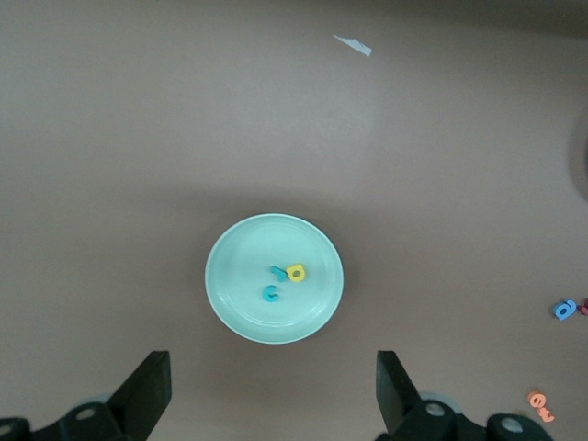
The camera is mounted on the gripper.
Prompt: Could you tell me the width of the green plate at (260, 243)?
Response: I'd estimate 20 centimetres.

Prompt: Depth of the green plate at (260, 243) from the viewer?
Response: I'd estimate 52 centimetres.

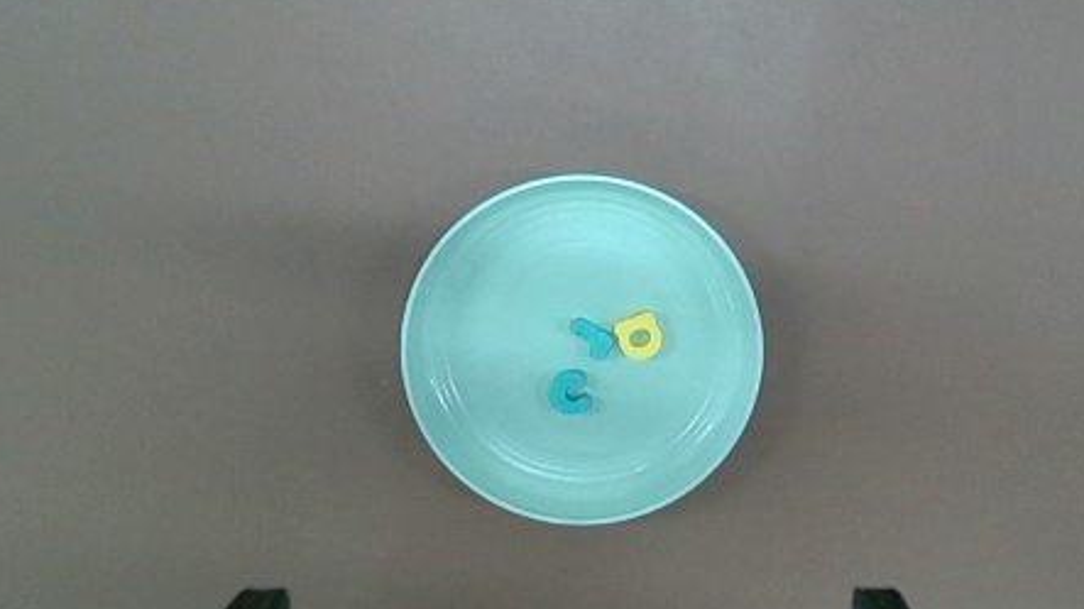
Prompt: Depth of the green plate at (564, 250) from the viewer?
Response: I'd estimate 53 centimetres.

